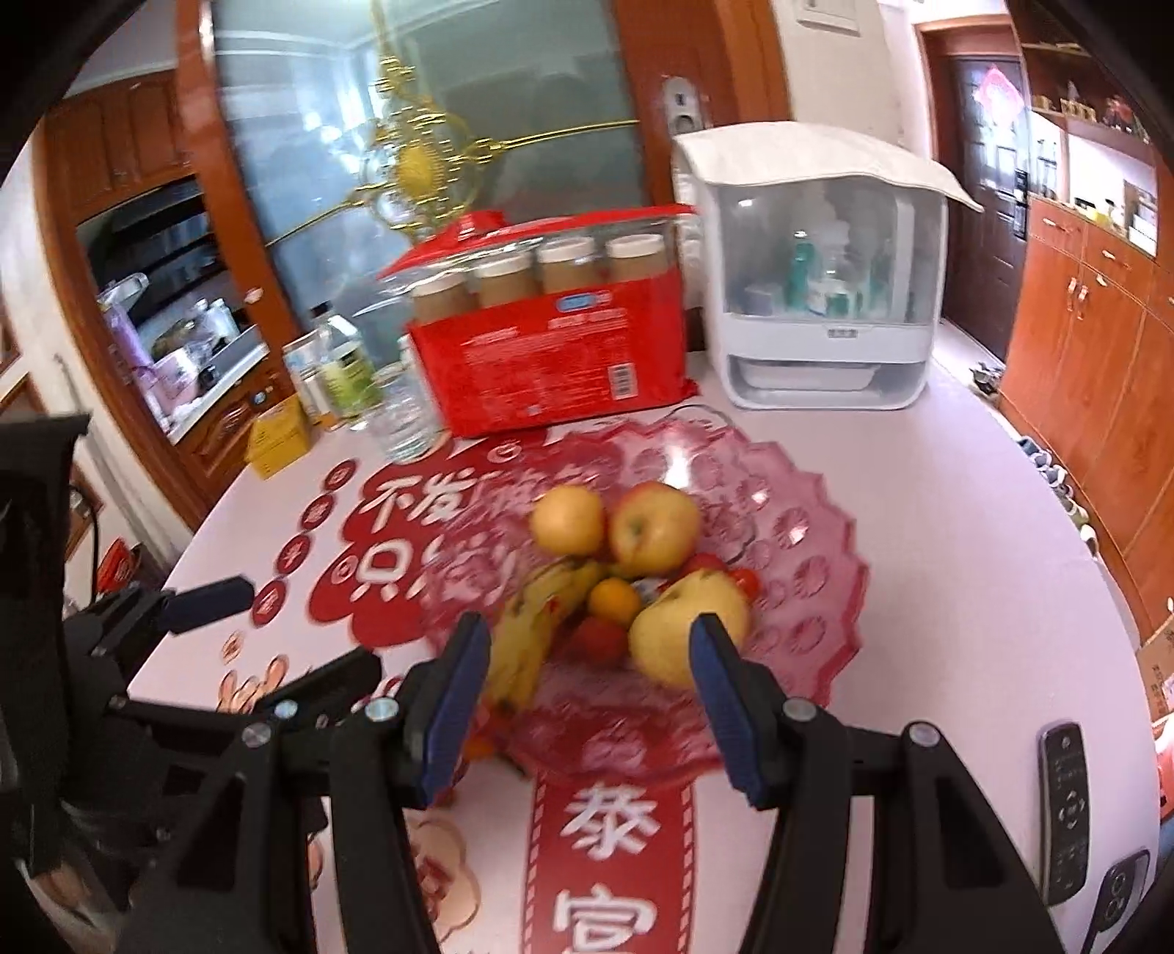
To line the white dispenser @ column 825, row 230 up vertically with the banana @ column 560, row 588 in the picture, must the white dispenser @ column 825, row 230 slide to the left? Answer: yes
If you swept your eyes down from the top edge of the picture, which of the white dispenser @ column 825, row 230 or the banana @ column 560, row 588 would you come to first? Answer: the white dispenser
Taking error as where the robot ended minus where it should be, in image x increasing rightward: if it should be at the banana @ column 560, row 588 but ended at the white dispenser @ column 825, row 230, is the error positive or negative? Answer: positive
